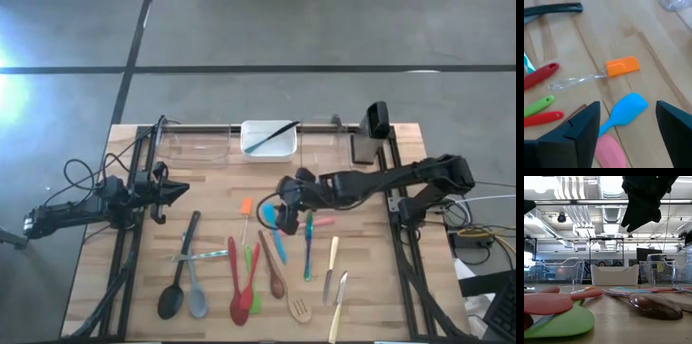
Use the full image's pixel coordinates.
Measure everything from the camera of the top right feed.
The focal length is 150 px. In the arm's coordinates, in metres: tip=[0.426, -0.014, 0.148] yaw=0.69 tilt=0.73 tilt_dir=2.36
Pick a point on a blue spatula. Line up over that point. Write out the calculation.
Blue spatula: pixel (624, 110)
Going straight down, the gripper lands at: (631, 127)
Error right in the image ≈ -0.013 m
Error up in the image ≈ 0.027 m
Image right, in the arm's axes = (cos(yaw), sin(yaw)) = (cos(0.69), sin(0.69)) = (0.771, 0.637)
Image up, in the arm's axes = (-sin(yaw), cos(yaw)) = (-0.637, 0.771)
Move = error right × image right + error up × image up = -0.013 × (0.771, 0.637) + 0.027 × (-0.637, 0.771) = (-0.027, 0.013) m
Goal = tip + move = (0.426, -0.014) + (-0.027, 0.013) = (0.399, -0.001) m
Distance to move = √((-0.027)² + 0.013²) = 0.030 m
Lined up to begin with (within 0.02 m)? 0.030 ≥ 0.02, so no
